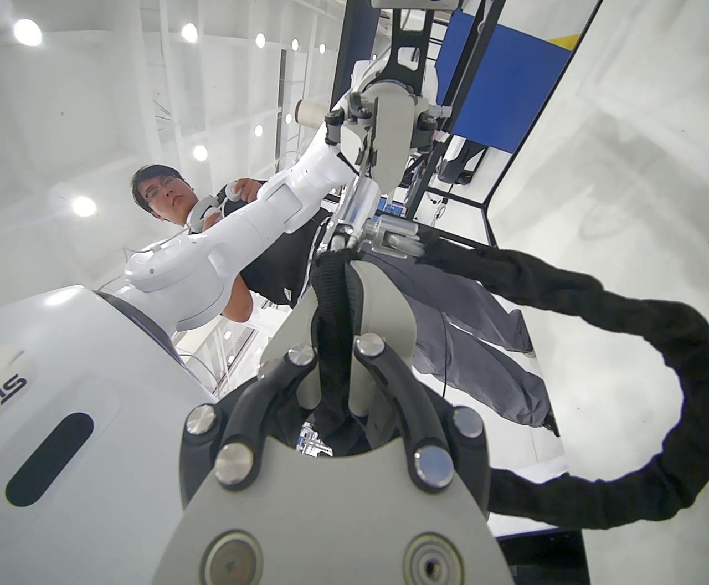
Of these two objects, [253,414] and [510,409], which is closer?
[253,414]

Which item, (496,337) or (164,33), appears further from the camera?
(164,33)

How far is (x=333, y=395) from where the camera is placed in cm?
10.5

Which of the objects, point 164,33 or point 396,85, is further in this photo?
point 164,33

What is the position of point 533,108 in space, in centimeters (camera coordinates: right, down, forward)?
(85.3, -83.2, 117.7)

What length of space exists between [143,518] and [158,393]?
9.9 cm

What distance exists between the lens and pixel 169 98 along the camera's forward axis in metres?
2.582

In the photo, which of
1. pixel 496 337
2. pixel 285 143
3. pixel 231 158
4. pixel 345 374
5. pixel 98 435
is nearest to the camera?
pixel 345 374

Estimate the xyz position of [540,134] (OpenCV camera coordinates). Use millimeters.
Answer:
(351, -281, 471)

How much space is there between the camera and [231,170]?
384.1 centimetres

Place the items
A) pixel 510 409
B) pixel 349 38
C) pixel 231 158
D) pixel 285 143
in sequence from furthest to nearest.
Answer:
pixel 285 143 > pixel 231 158 > pixel 510 409 > pixel 349 38

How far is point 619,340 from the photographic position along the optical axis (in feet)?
0.744

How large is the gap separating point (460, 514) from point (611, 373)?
0.909ft

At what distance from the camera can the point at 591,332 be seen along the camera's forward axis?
0.259 meters

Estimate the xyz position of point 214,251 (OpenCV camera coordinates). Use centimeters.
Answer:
(-21.3, -5.3, 40.8)

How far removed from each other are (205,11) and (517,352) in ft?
13.882

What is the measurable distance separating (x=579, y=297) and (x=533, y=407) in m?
0.956

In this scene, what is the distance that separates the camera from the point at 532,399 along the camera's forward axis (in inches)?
32.98

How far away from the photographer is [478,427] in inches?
2.64

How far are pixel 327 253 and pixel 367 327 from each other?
36mm

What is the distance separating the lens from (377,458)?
60 millimetres

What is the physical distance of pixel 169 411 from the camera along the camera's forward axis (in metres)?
0.243

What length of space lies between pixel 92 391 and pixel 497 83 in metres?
1.655
